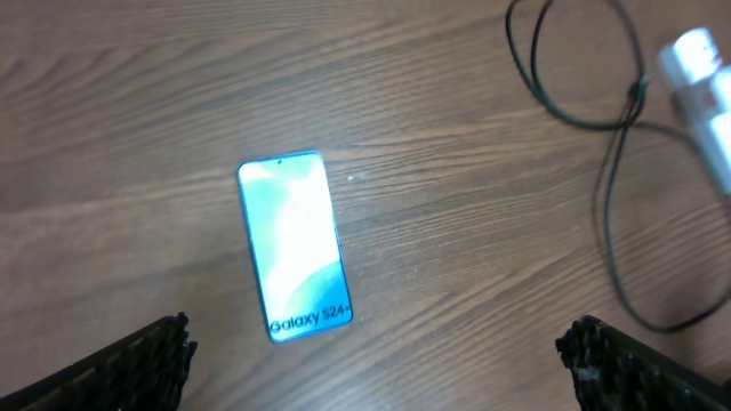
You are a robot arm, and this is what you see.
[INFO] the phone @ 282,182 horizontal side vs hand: left
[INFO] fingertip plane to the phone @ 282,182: 23.7 centimeters
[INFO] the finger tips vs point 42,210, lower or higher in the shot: lower
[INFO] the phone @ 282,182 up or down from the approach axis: down
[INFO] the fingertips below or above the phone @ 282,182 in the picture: below
